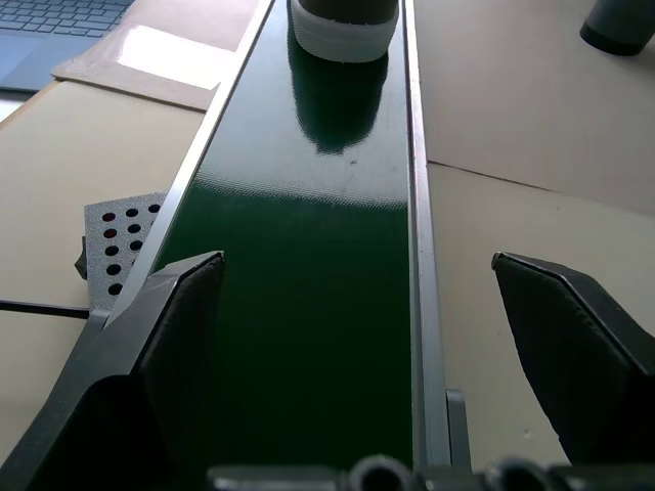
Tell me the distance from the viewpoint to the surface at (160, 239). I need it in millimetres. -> 147 millimeters
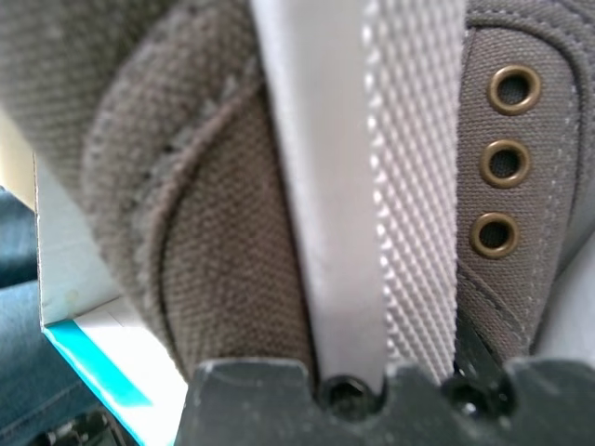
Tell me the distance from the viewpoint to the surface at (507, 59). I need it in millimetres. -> 77 millimeters
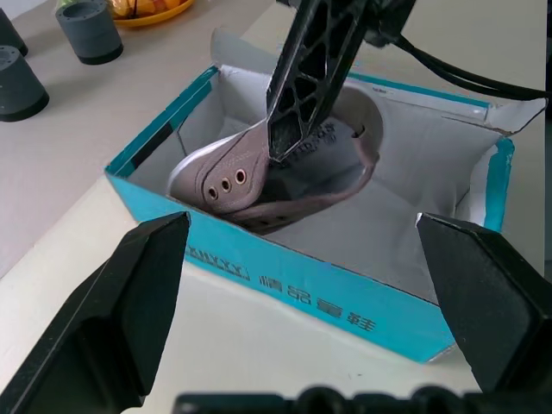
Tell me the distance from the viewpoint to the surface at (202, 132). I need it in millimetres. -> 280 millimeters
